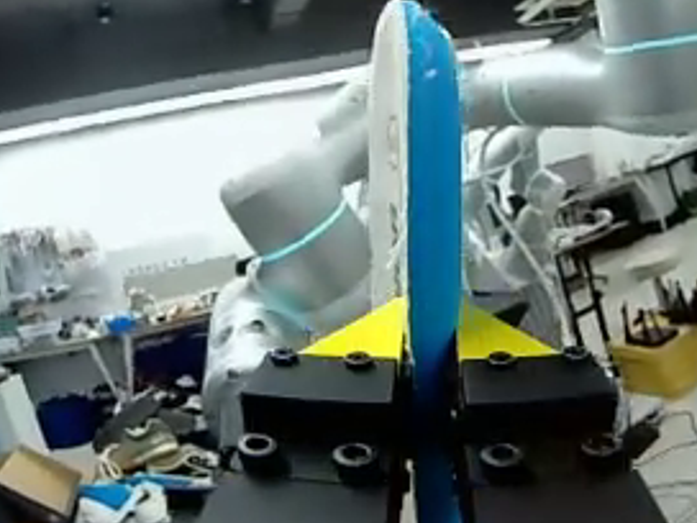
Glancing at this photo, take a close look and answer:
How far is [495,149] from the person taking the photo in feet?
4.563

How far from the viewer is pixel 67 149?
4384 mm

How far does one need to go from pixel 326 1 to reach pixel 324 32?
0.312m

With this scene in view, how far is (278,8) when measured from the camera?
408.3 cm

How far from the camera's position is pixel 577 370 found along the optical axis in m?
0.085

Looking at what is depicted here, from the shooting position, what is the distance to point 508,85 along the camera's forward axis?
55.4 cm

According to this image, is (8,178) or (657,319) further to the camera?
(8,178)

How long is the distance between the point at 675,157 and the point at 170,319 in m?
5.623

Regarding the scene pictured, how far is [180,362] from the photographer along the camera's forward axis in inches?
162.29

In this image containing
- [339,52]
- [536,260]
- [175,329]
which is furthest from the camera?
[339,52]

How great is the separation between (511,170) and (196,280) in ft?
11.372

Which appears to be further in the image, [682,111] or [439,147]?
[682,111]

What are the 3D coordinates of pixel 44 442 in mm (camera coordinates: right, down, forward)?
(-2283, 1517, 3500)

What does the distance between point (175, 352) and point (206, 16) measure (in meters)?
2.830

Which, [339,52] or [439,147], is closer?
[439,147]

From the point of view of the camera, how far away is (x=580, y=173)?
549.6 cm

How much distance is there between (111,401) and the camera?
4.100m

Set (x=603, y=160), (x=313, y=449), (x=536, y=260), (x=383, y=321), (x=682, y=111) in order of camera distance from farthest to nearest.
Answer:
(x=603, y=160) → (x=536, y=260) → (x=682, y=111) → (x=383, y=321) → (x=313, y=449)

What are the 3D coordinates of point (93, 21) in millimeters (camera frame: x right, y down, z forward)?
(-2304, -1889, 4029)

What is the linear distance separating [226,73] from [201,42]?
36.8cm

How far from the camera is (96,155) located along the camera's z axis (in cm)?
444.9

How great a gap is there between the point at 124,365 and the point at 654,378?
12.344ft

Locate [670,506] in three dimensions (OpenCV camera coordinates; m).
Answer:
(0.872, 0.801, 1.292)
